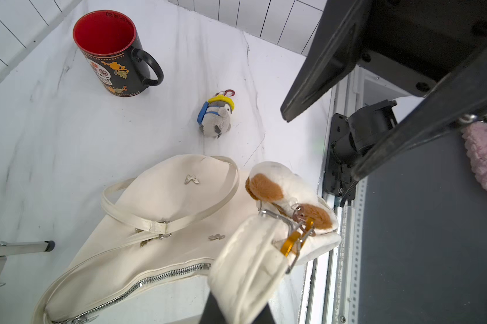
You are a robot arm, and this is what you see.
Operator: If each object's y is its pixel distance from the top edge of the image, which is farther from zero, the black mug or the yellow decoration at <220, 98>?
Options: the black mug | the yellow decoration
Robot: the yellow decoration
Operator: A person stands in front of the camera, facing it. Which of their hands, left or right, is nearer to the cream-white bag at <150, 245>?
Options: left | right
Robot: right
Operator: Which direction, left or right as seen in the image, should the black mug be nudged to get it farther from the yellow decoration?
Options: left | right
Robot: left
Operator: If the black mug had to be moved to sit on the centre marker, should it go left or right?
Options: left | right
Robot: right
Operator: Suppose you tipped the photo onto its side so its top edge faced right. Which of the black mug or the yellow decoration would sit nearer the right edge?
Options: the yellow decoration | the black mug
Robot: the black mug
